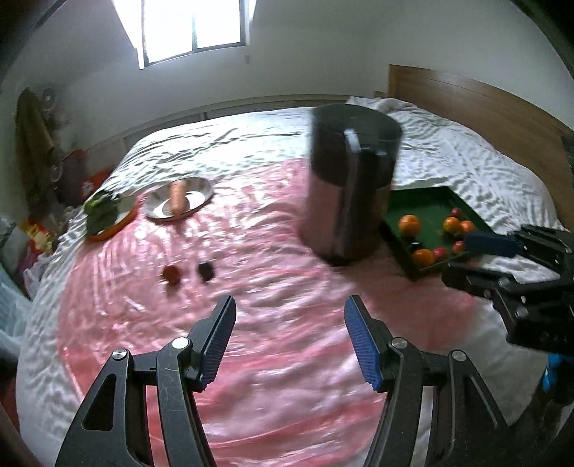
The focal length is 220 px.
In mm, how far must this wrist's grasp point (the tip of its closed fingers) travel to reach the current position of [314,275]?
200

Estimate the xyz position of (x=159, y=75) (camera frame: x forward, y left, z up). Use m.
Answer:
(1.209, 1.087, 1.401)

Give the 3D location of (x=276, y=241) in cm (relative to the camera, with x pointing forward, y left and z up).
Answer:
(38.1, 2.0, 0.0)

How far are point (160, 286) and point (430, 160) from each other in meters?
0.90

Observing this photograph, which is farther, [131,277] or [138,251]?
[138,251]

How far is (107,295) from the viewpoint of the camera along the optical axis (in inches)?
11.05

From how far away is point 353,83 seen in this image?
173.9 centimetres

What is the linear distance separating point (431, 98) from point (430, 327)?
1.61 m

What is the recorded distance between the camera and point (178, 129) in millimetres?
1088

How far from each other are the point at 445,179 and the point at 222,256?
68.0 cm

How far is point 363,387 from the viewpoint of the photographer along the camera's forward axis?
0.18 m

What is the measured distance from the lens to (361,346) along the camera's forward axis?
3.37 inches

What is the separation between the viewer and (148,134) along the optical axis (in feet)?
4.97

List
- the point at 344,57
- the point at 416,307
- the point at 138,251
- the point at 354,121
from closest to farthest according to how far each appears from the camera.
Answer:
the point at 354,121, the point at 416,307, the point at 138,251, the point at 344,57

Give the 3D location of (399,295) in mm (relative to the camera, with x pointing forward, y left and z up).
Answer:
(286, -163, -77)

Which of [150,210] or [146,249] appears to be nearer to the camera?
[146,249]

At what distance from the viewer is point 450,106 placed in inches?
36.42

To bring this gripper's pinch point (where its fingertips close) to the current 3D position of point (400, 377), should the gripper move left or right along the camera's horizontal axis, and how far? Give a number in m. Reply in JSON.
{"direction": "right", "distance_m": 0.037}

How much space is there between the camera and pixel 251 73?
146.9cm

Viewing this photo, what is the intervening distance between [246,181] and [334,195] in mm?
315

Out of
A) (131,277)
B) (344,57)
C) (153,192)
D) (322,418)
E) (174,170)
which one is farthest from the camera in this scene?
(344,57)

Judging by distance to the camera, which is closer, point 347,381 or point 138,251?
point 347,381

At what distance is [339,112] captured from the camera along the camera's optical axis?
24.6cm

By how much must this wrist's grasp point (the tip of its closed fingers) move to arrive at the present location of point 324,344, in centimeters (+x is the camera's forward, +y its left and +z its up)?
(10.3, -4.2, -8.4)

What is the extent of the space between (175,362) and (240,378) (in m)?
0.17

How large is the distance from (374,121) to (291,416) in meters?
0.34

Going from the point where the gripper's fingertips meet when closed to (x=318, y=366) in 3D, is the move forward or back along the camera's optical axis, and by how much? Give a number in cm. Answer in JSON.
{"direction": "forward", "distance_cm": 8.0}
